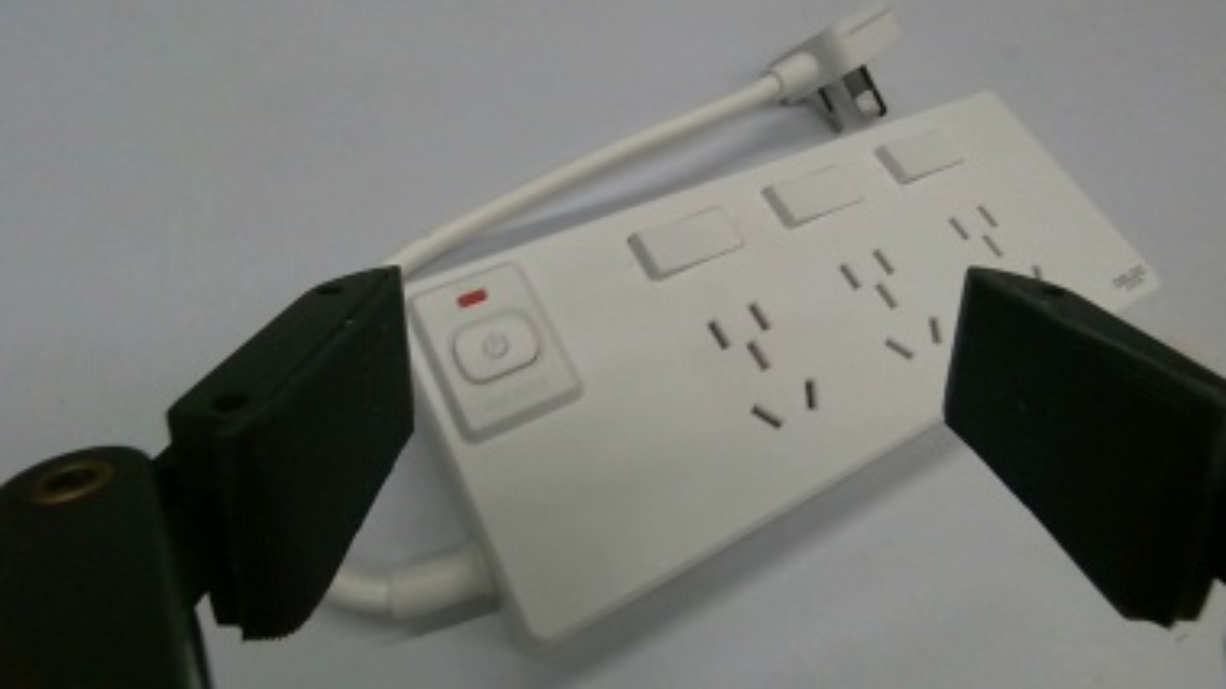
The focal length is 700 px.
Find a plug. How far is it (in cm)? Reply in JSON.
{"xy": [823, 72], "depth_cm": 23.3}
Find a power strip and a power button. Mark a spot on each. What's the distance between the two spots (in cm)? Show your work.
Power strip: at (677, 357), depth ≈ 17.1 cm
Power button: at (499, 341), depth ≈ 16.2 cm
Offset in the image plane ≈ 4.2 cm
Depth offset = 17.1 − 16.2 = 0.9 cm
Distance = √(offset in the image plane² + depth offset²) = √(4.2² + 0.9²) = 4.3 cm
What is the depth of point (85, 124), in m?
0.196
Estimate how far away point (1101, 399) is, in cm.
7.7
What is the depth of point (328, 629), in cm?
15.2
